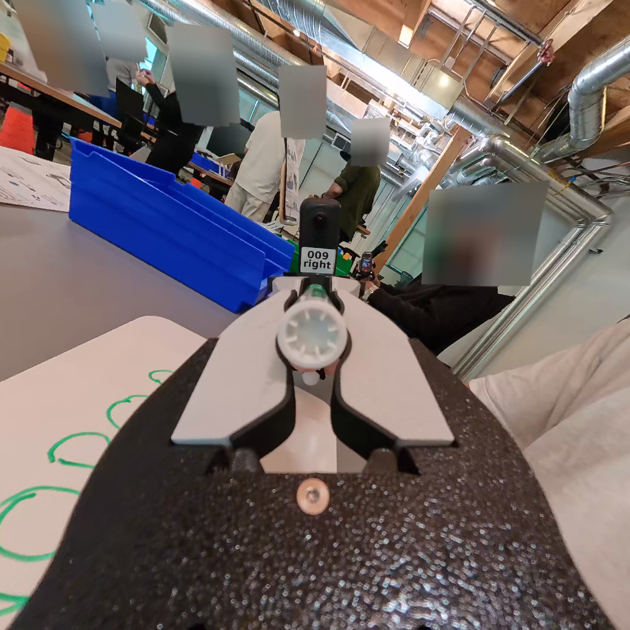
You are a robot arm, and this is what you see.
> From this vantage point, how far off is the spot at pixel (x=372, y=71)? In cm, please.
300.3
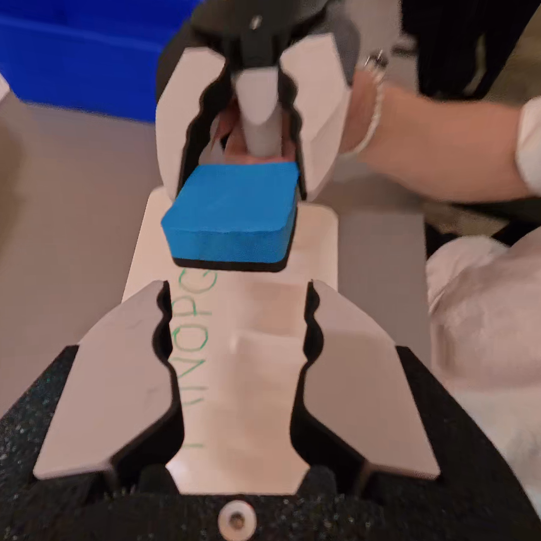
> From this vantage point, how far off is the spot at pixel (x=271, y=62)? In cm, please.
18.8
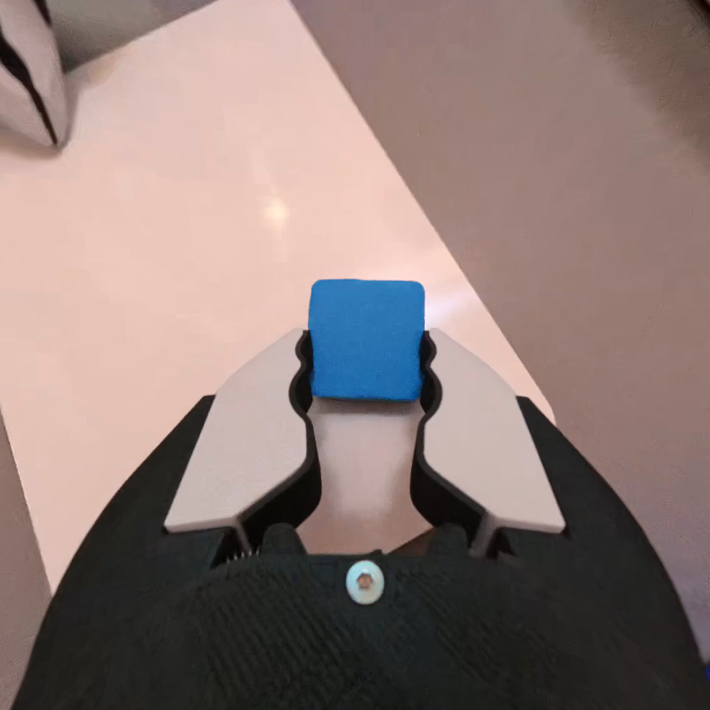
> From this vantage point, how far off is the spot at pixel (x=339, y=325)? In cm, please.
13.6
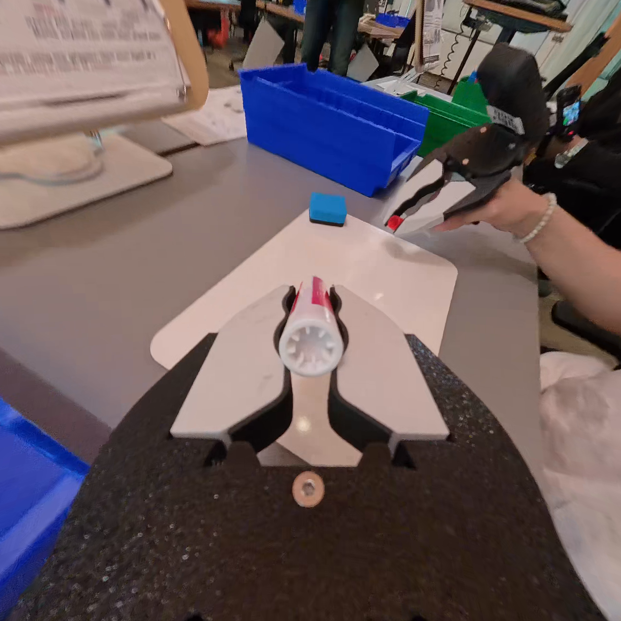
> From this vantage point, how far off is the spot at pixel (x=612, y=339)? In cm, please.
41.1
